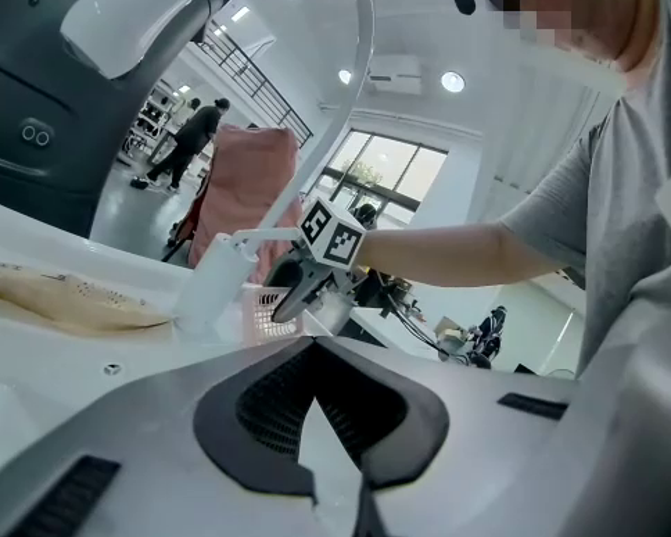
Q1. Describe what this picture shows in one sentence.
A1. A wide-angle view over a gripper with black jaws shows a person in a grey T-shirt reaching out beside a device with a marker cube, in a bright white room with a reddish-pink covered object and another person in dark clothes in the background.

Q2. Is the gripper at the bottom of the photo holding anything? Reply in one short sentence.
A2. No, there is nothing visible between its black jaws.

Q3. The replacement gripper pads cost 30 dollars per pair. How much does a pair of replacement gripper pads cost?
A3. 30 dollars

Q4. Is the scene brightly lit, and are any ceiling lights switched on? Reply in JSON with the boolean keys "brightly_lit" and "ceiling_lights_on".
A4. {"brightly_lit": true, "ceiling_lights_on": true}

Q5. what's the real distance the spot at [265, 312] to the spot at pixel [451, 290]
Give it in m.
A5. I'd say 4.68 meters.

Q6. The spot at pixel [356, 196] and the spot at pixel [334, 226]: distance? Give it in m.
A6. Looks like 6.02 meters.

